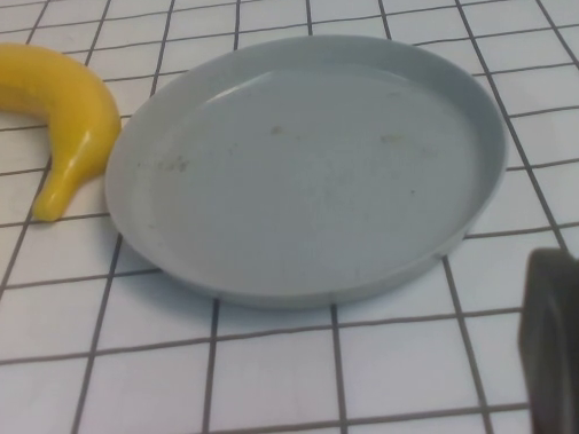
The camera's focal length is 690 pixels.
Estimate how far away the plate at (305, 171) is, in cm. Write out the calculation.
True size ≈ 18.4 cm
Edges: (107, 196), (505, 147)
Size in pixels = √((505 - 107)² + (196 - 147)²) = 401 px
Distance = focal length · true size / size in pixels = 690 · 18.4 / 401 = 31.7 cm
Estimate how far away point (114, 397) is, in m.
0.263
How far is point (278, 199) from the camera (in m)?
0.329
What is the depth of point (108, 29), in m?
0.474
